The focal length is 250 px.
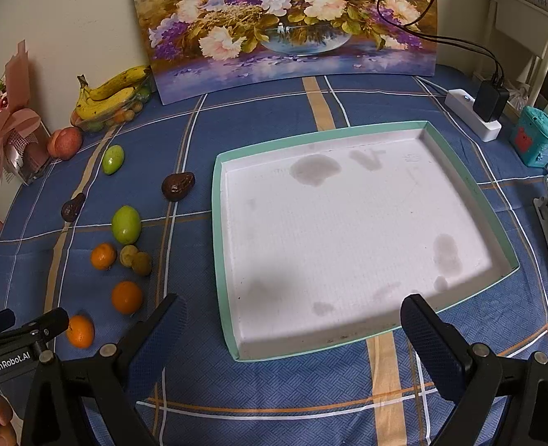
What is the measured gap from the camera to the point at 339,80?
0.40 meters

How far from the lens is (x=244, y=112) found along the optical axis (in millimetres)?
375

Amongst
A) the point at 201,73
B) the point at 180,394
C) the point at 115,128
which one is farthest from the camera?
the point at 115,128

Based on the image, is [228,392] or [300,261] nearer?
[228,392]

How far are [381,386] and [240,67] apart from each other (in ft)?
1.69

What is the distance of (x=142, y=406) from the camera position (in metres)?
0.17

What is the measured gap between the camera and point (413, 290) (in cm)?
20.2

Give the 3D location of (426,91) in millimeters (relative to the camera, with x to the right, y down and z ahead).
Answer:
(285, -253, 369)

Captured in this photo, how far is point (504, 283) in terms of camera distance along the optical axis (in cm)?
18.1

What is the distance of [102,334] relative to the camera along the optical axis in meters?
0.22

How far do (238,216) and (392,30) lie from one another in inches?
17.58

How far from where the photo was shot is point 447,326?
0.07 m

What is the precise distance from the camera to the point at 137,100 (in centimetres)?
43.9

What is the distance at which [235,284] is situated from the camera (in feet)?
0.76

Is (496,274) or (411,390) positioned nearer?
(411,390)

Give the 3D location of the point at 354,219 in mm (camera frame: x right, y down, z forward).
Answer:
(82, -4, 250)

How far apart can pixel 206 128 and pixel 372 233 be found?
0.29 m

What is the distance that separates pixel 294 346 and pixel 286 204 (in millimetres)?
145

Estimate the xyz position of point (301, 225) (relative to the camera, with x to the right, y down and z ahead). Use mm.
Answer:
(28, 3, 255)

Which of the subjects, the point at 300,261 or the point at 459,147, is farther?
the point at 459,147

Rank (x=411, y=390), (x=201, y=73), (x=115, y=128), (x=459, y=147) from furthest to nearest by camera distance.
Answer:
(x=115, y=128) → (x=201, y=73) → (x=459, y=147) → (x=411, y=390)

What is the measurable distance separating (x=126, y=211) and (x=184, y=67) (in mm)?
312

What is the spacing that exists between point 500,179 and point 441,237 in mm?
164
